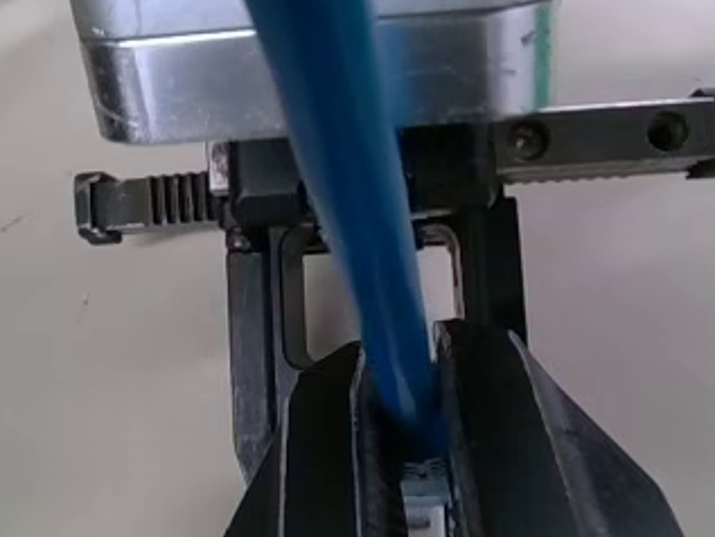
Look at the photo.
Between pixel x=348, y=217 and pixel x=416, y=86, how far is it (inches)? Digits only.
0.9
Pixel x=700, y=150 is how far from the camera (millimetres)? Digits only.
137
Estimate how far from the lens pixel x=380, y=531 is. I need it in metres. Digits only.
0.069
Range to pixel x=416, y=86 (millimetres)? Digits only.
84
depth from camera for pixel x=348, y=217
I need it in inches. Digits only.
2.6
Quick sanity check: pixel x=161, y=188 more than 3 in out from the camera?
yes
